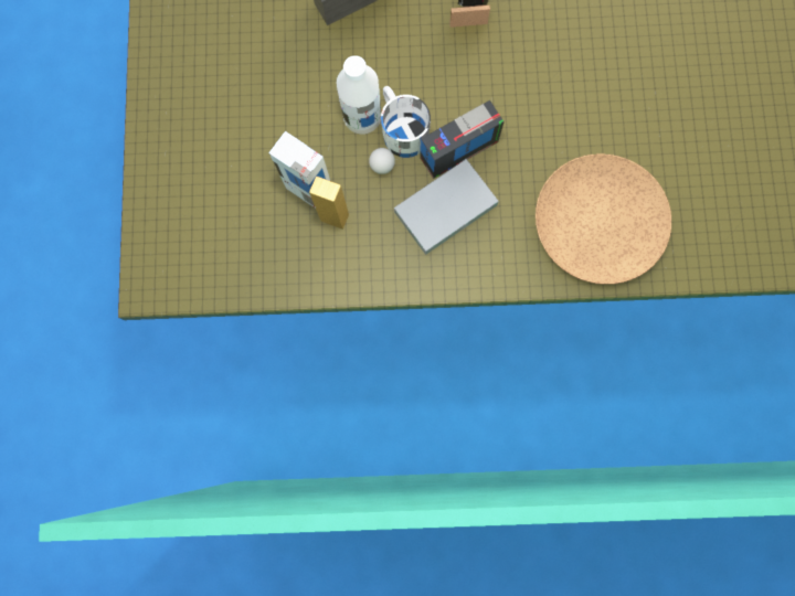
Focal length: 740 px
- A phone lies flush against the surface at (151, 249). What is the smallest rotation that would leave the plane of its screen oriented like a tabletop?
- about 0 degrees
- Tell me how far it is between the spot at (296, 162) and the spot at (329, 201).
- about 69 mm
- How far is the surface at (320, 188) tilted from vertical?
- about 90 degrees
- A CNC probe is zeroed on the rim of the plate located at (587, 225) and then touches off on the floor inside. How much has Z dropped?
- about 17 mm
